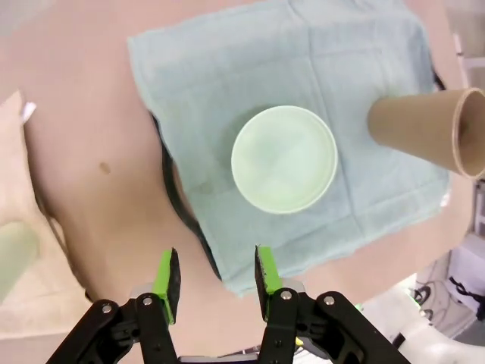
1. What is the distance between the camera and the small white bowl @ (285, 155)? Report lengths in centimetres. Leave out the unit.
28.4
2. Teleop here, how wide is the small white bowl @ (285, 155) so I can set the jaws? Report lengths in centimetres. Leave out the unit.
11.5
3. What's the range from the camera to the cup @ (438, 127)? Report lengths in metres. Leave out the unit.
0.201
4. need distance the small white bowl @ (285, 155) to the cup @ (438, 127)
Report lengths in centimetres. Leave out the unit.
15.8
